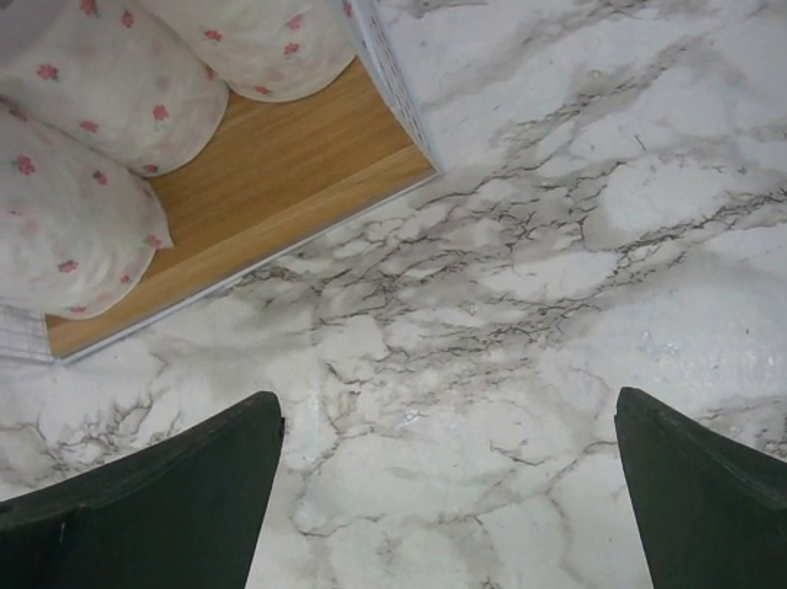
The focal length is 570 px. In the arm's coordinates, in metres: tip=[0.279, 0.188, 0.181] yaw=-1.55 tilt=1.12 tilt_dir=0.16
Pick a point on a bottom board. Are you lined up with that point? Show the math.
Bottom board: pixel (246, 182)
Going straight down, the gripper lands at: (544, 434)
Gap right in the picture ≈ -0.181 m
Gap up in the picture ≈ 0.163 m
Picture right, in the arm's axes = (cos(yaw), sin(yaw)) = (cos(-1.55), sin(-1.55)) = (0.021, -1.000)
Picture up, in the arm's axes = (-sin(yaw), cos(yaw)) = (1.000, 0.021)
Move = gap right · picture right + gap up · picture up = -0.181 · (0.021, -1.000) + 0.163 · (1.000, 0.021) = (0.159, 0.184) m
Target = tip + move = (0.279, 0.188) + (0.159, 0.184) = (0.438, 0.372) m
Distance to move = √(0.159² + 0.184²) = 0.243 m
Lined up (within 0.02 m)? 0.243 ≥ 0.02, so no
